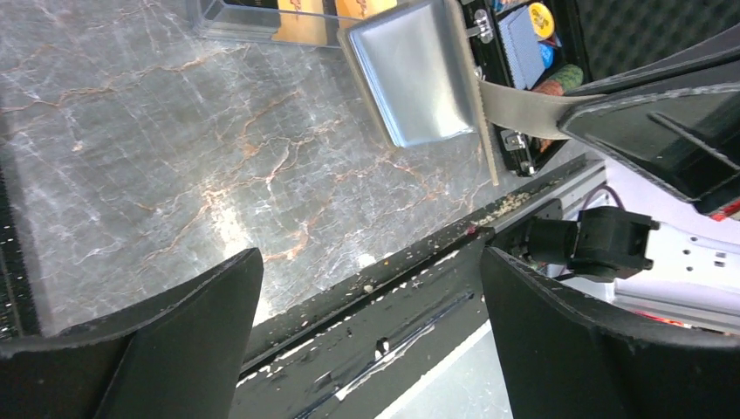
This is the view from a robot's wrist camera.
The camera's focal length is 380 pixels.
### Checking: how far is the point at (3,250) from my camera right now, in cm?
19.4 centimeters or so.

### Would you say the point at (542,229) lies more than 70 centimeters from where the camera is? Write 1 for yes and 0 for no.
0

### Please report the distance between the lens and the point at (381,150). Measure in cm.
About 37.8 centimeters.

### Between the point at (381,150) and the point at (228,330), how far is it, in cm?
I get 28.6 centimeters.

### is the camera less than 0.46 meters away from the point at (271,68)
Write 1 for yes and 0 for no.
1

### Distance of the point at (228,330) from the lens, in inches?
Close to 4.5 inches.

